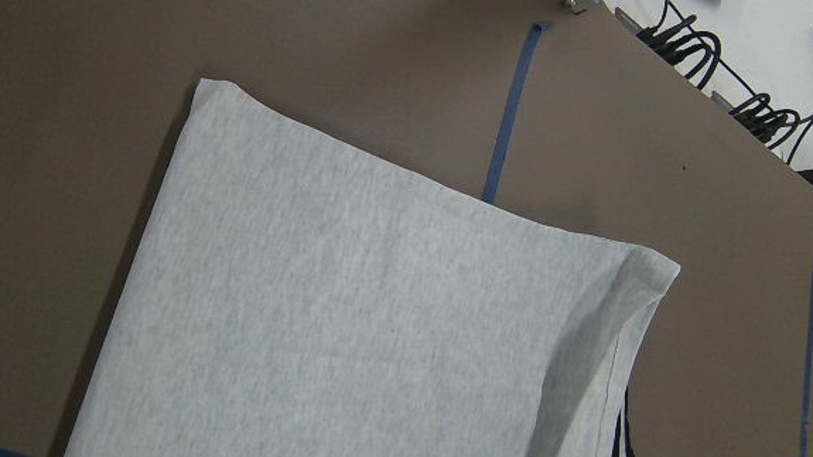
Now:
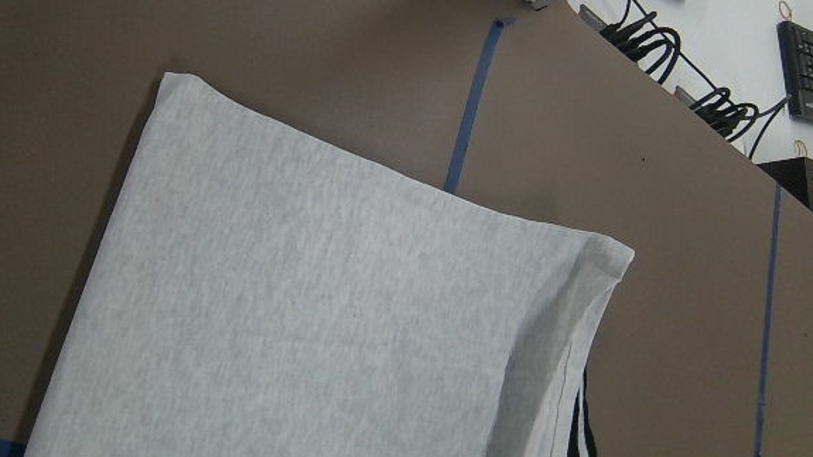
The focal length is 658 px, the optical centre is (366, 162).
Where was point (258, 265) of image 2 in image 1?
[294, 278]
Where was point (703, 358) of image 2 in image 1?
[746, 374]
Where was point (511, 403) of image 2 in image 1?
[551, 422]
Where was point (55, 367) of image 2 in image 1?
[89, 384]
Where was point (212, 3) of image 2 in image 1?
[248, 8]
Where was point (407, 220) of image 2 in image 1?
[446, 231]
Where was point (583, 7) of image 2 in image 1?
[618, 10]
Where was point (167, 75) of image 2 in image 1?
[203, 82]
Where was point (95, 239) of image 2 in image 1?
[130, 251]
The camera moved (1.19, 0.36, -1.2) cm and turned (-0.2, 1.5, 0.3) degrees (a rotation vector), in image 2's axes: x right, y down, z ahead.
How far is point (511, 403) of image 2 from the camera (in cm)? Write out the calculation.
Same point in image 1: (551, 422)
Lens distortion: small
With the camera's turn undone = (551, 422) rotated by (0.2, -1.5, -0.3) degrees = (534, 417)
Shift in x = 534 - 511 = 23 px
Pixels from centre = 534 - 366 = 168 px
Depth = (focal length * move right - pixels from centre * move ahead) / shift = (658 * 1.19 - 168 * (-1.2)) / 23 = (783.02 - (-201.6)) / 23 = 984.62 / 23 = 42.8 cm
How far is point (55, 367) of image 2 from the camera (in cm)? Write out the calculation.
Same point in image 1: (89, 384)
Lens distortion: small
With the camera's turn undone = (89, 384) rotated by (0.2, -1.5, -0.3) degrees = (70, 385)
Shift in y = 385 - 367 = 18 px
Pixels from centre = 385 - 162 = 223 px
Depth = (focal length * move down - pixels from centre * move ahead) / shift = (658 * 0.36 - 223 * (-1.2)) / 18 = (236.88 - (-267.6)) / 18 = 504.48 / 18 = 28.0 cm
